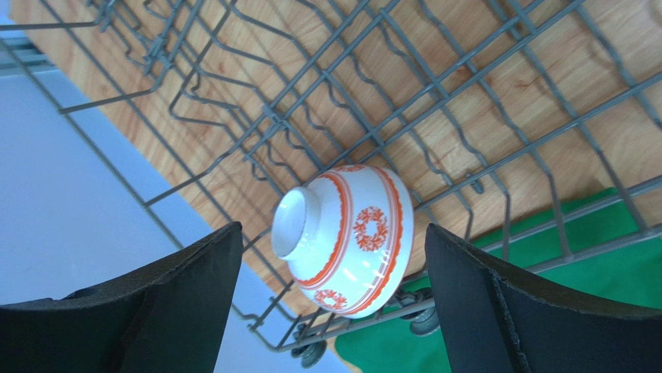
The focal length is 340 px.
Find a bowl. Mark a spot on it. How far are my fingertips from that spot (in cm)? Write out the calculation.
Where the fingertips would meet: at (334, 232), depth ≈ 14.9 cm
Bowl: at (343, 218), depth ≈ 20.7 cm
Ahead = object depth - fingertip depth = 20.7 - 14.9 = 5.8 cm
Right of the fingertips ≈ 0.6 cm
Down from the fingertips ≈ -0.1 cm
Straight-line distance = √(ahead² + right² + down²) = √(5.8² + 0.6² + (-0.1)²) = 5.8 cm
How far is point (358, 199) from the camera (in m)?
0.21
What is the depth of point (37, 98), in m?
0.42
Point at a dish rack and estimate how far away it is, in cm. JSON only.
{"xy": [166, 47], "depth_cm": 31.7}
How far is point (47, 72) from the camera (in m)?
0.45
